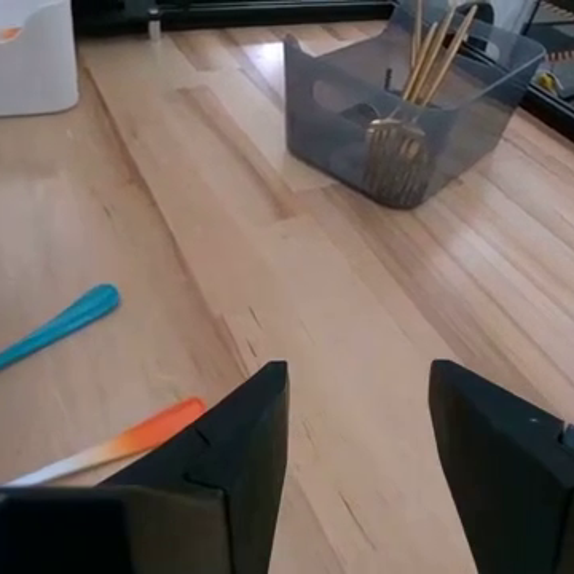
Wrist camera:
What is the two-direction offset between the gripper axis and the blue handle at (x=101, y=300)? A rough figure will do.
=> 0.13m to the left / 0.05m down.
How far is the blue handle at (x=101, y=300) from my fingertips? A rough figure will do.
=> 0.21m.
